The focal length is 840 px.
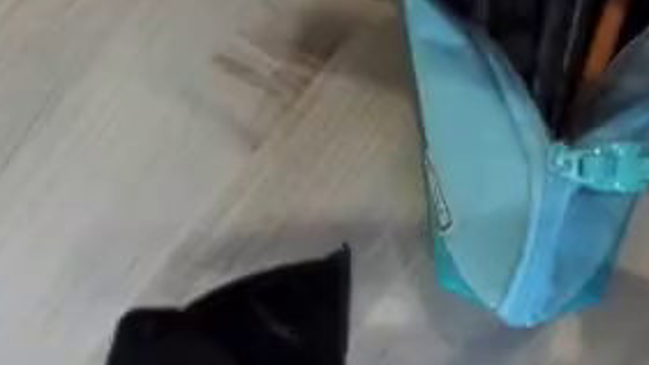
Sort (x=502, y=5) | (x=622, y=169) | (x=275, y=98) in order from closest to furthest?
(x=622, y=169) < (x=502, y=5) < (x=275, y=98)

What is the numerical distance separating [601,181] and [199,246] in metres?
0.193

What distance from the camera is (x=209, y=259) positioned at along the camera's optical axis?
0.410 meters

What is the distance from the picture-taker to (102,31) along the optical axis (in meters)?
0.427

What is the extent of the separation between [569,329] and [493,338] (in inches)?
1.43

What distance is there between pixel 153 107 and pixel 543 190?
0.201m

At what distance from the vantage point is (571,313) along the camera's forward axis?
392 millimetres

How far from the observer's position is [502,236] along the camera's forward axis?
0.332 meters

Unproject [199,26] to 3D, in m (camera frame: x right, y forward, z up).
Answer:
(-0.062, 0.424, 0.077)

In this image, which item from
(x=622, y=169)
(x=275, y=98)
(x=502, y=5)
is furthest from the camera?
(x=275, y=98)

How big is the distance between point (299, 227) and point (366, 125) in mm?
59

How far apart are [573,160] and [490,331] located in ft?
0.376

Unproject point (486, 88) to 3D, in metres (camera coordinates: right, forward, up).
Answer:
(0.065, 0.335, 0.037)

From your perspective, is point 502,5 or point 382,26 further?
point 382,26

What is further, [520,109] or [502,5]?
[502,5]

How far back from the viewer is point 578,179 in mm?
316

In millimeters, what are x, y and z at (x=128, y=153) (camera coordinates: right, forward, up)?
(-96, 419, 14)

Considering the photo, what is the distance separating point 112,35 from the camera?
42.7 centimetres

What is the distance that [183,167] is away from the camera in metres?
0.416

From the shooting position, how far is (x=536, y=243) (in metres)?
0.321

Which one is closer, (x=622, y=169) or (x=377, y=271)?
(x=622, y=169)

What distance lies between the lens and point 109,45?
1.399ft

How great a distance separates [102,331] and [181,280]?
45mm
